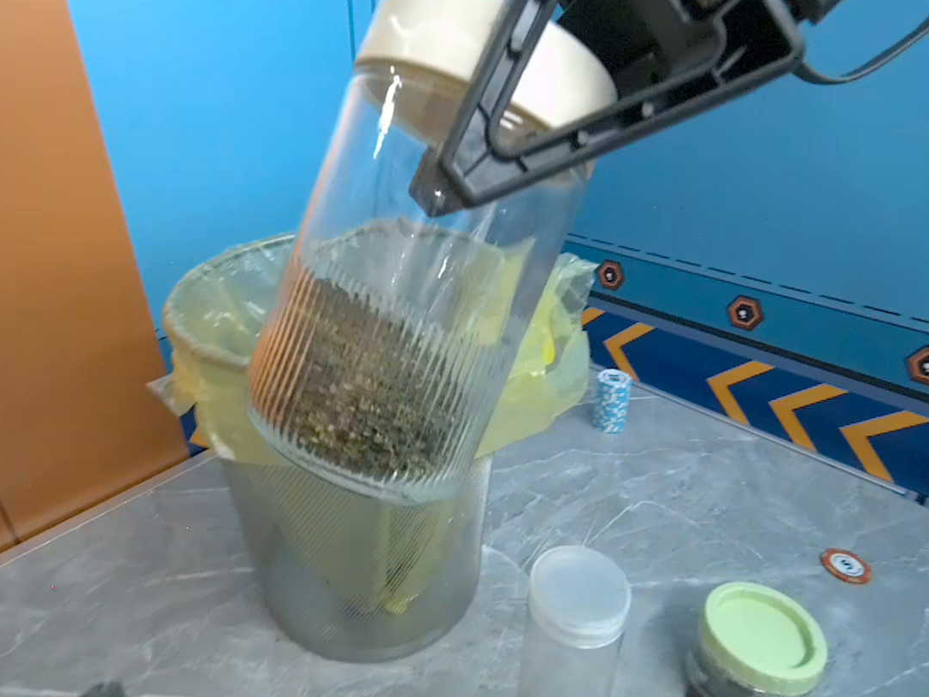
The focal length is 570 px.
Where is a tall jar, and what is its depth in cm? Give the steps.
Pixel: (411, 294)
Endpoints: (309, 202), (544, 284)
Size in pixels = sqrt((544 - 309)^2 + (284 - 202)^2) = 249 px
Real size ≈ 6.9 cm
Distance from the camera = focal length * real size / size in pixels = 570 * 6.9 / 249 = 15.8 cm
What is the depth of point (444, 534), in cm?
43.7
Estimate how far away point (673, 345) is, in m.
0.861
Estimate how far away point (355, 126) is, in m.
0.152
